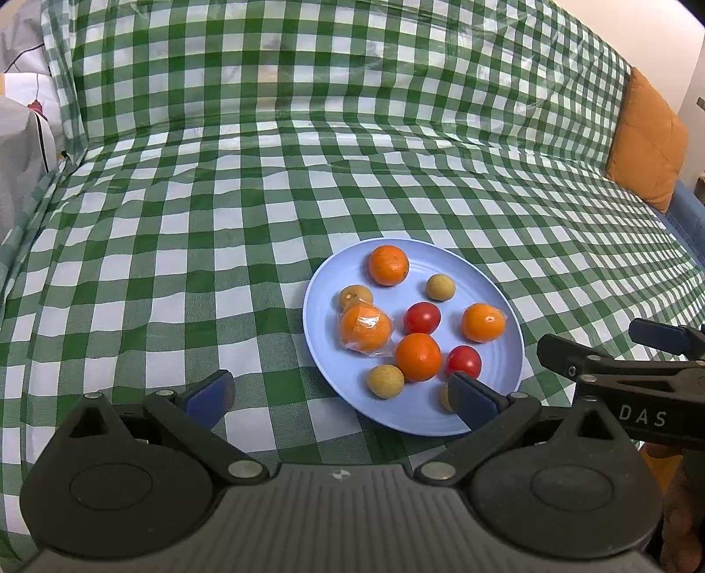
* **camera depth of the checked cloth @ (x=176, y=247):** 29.9 centimetres
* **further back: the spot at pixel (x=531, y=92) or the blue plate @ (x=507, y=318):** The spot at pixel (x=531, y=92)
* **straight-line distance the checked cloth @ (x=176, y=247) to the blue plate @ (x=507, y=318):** 33.6 centimetres
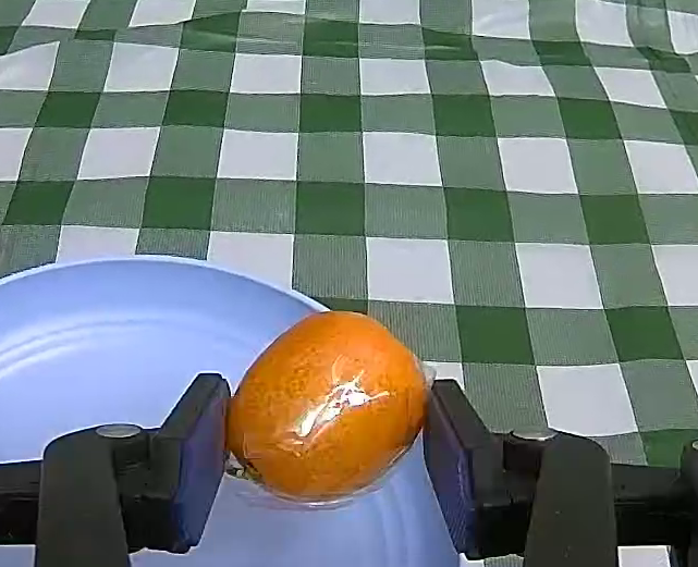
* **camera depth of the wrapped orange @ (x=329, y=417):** 13.4 centimetres
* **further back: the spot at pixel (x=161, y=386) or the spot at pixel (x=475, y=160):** The spot at pixel (x=475, y=160)
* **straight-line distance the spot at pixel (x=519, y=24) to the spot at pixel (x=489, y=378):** 21.9 centimetres
